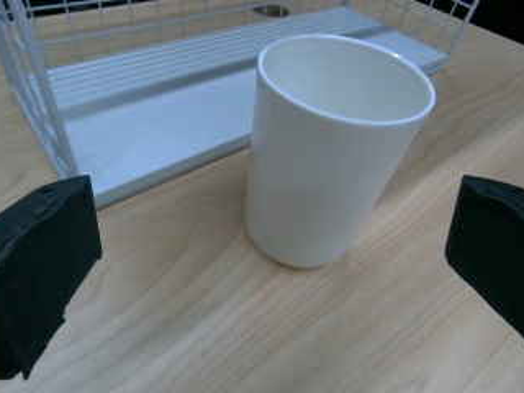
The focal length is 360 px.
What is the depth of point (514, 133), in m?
0.320
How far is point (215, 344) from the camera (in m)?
0.167
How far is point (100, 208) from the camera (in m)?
0.211
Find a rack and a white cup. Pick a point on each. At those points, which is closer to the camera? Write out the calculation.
Rack: pixel (130, 72), depth ≈ 29.2 cm
White cup: pixel (344, 102), depth ≈ 18.7 cm
Comparison: 18.7 < 29.2
Closer: white cup
